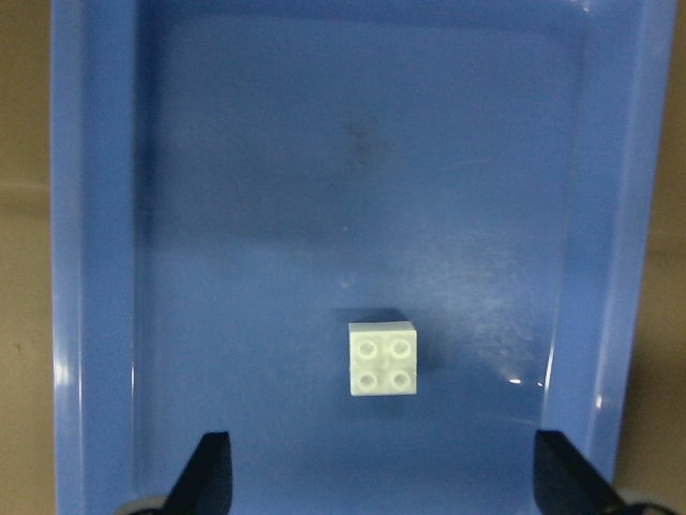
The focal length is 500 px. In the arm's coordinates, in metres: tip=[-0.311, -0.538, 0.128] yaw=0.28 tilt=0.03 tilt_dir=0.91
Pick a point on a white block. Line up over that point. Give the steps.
White block: at (382, 346)
Spot straight below the gripper: (364, 347)
Error right in the picture: about 0.010 m
Error up in the picture: about 0.001 m
Picture right, in the arm's axes = (cos(yaw), sin(yaw)) = (cos(0.28), sin(0.28)) = (0.961, 0.276)
Picture up, in the arm's axes = (-sin(yaw), cos(yaw)) = (-0.276, 0.961)
Move = error right * picture right + error up * picture up = 0.010 * (0.961, 0.276) + 0.001 * (-0.276, 0.961) = (0.009, 0.004) m
Target = tip + move = (-0.311, -0.538) + (0.009, 0.004) = (-0.302, -0.534) m
Length of the move = sqrt(0.009^2 + 0.004^2) = 0.010 m
Lined up before moving (within 0.02 m)? 0.010 < 0.02, so yes
